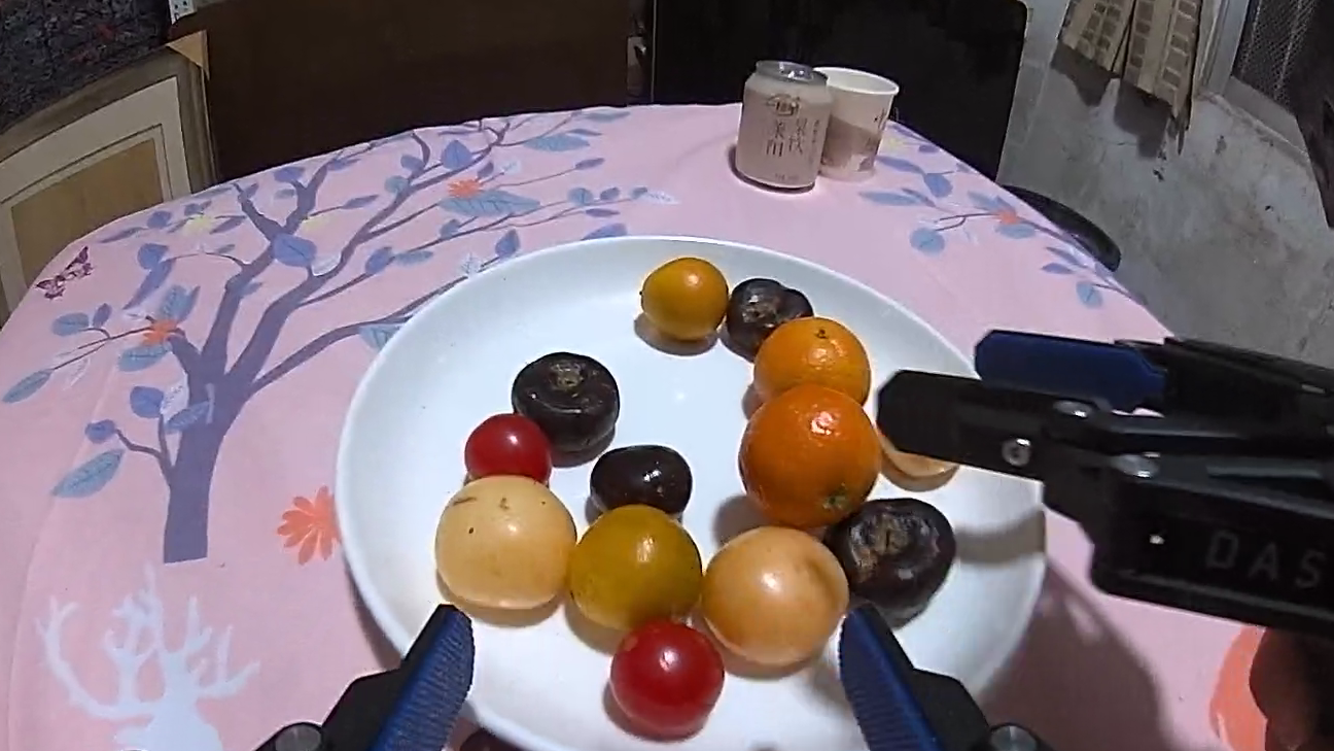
Input: gripper aperture needed for the red tomato at 666,668 in cm? Leave out the unit.
Output: 2.9
Input: Estimate the camera's range to the white oval plate at 786,732. (Unit: cm) Leave out the unit.
Output: 16.6
Input: If you measured from the camera, would the red tomato at 666,668 or the pink cloth at 124,566 be closer?
Output: red tomato
